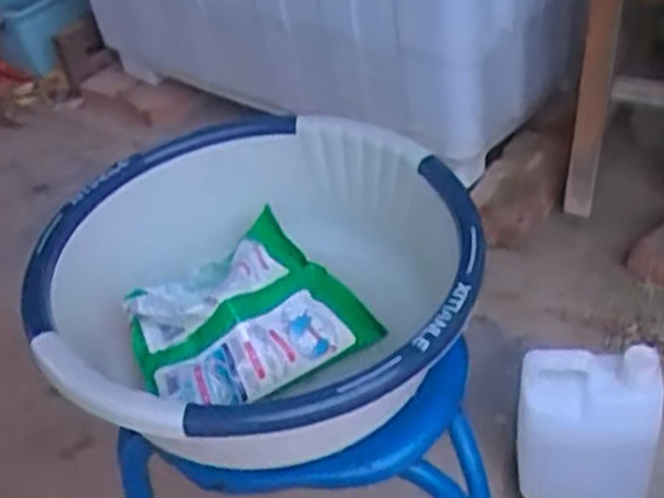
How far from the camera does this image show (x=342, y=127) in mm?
815

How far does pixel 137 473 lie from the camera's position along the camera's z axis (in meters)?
0.830

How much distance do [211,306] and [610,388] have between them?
47.6cm

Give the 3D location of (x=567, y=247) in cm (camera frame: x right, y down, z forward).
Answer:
(36.4, -0.3, 138.7)

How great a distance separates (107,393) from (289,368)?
16.5 cm

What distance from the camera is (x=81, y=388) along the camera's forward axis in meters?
0.620

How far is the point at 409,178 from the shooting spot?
779 millimetres

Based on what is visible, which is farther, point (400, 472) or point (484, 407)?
point (484, 407)

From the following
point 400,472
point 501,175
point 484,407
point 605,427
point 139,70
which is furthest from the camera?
point 139,70

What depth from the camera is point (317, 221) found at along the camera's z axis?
0.867 meters

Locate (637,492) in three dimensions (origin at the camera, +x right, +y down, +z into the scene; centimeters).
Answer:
(34.3, 27.3, 100.5)

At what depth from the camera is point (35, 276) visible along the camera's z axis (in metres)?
0.715

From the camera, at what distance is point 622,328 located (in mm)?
1265

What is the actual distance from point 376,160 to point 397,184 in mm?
28

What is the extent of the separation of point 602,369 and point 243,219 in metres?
0.417

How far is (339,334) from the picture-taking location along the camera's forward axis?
2.492 ft

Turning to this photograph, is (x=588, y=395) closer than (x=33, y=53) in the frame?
Yes

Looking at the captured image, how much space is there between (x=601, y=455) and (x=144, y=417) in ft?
1.941

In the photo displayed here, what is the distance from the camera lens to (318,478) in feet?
2.264

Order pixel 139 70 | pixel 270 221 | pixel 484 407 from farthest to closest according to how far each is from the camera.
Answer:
pixel 139 70 > pixel 484 407 > pixel 270 221

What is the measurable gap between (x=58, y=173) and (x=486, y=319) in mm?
972

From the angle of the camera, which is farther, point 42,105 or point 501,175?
point 42,105

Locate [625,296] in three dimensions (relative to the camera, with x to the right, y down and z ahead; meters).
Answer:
(0.424, 0.069, 1.295)
